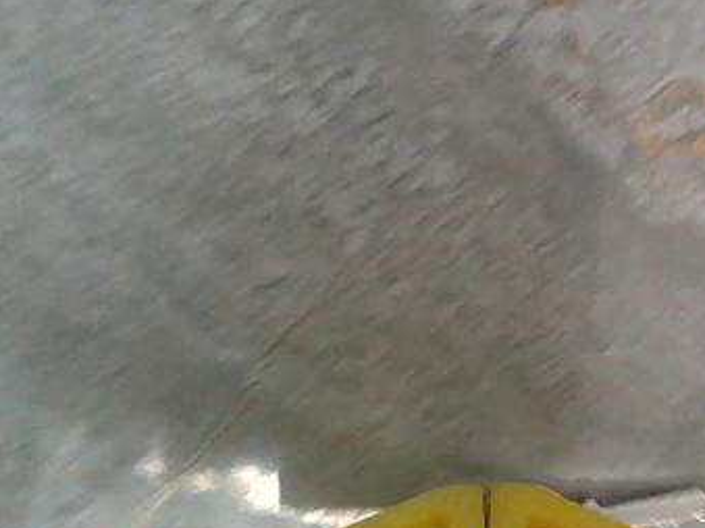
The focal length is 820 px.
Can you tell how far pixel (335, 1) is from the camera in millimeters? Digits only.
79
Could you tell me how far apart the key at (656, 508) and pixel (489, 256) really are in millimeters? Digits only.
41
how far apart pixel (227, 433) and pixel (570, 296)
Answer in millimeters. Digits only.
42
Distance of pixel (423, 161) relative to pixel (431, 215) in millimeters? Digits only.
6
How far is pixel (431, 215) from where the picture was taken in millimeters? Digits only.
86
Tell me the distance between pixel (159, 460) and pixel (335, 1). Answer in millimeters. Digits only.
55
